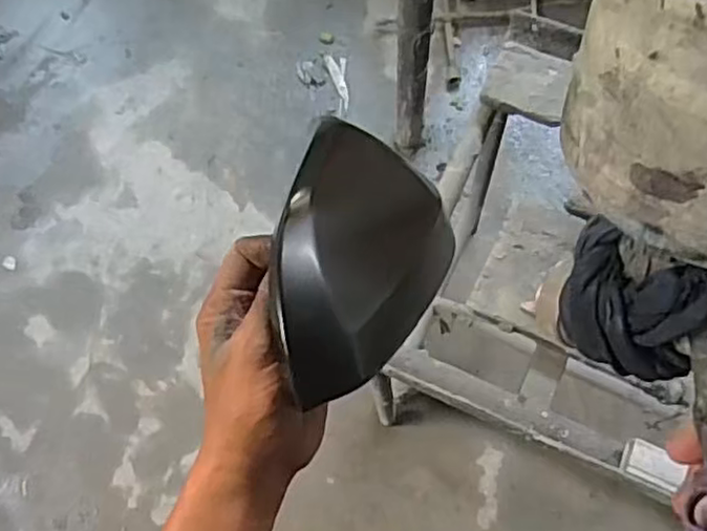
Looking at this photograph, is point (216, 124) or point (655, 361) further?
point (216, 124)

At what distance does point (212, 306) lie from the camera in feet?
1.327

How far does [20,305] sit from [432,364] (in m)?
1.111

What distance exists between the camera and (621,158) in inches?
6.89

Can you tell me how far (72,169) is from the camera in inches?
64.80

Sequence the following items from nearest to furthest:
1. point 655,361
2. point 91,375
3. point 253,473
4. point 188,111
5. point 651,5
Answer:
1. point 651,5
2. point 655,361
3. point 253,473
4. point 91,375
5. point 188,111

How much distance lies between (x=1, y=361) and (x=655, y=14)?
1.633m

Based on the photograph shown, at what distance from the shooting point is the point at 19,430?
148.4cm

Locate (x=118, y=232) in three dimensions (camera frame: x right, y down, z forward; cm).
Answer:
(-52.9, -7.4, 159.4)

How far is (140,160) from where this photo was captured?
164.0 cm

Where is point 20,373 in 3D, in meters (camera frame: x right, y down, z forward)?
(-0.712, 0.230, 1.518)

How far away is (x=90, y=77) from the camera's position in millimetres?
1717

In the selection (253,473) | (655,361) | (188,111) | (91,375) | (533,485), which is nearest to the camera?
(655,361)

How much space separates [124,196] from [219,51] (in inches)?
16.51

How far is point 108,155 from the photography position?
5.413 ft

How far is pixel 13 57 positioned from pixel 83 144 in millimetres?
327

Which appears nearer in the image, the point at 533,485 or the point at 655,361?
the point at 655,361

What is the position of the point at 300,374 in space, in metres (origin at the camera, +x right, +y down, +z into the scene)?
(-0.027, 0.055, 0.358)

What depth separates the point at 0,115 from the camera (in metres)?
1.703

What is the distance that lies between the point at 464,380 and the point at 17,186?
1.268 meters

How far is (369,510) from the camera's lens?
1.386m

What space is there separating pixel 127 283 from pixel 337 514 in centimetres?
66.7
